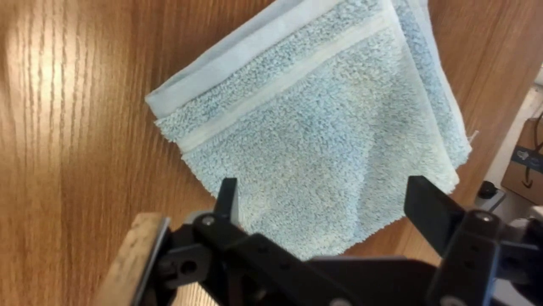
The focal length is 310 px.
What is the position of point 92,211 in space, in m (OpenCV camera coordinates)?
(-0.120, 0.038, 0.209)

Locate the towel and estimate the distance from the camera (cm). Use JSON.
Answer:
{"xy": [305, 140], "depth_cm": 20.5}

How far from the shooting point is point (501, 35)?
0.732 ft

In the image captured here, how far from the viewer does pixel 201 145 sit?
19.3 centimetres

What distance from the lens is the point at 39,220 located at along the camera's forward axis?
0.667 feet

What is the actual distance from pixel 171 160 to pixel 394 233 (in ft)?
0.67

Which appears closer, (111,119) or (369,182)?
(111,119)

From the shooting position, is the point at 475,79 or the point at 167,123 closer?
the point at 167,123

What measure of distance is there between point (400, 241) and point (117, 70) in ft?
0.88

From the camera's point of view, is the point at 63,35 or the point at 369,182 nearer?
the point at 63,35

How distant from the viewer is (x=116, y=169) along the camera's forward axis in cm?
20.0

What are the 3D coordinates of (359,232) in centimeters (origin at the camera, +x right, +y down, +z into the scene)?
(7.0, 6.3, 24.9)

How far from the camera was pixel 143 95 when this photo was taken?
0.609 ft

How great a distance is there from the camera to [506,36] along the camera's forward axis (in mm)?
224

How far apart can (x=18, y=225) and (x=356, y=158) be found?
229 millimetres

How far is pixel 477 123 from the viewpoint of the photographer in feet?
0.82

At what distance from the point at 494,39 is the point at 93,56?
0.866 feet

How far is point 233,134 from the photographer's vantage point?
19.3 centimetres
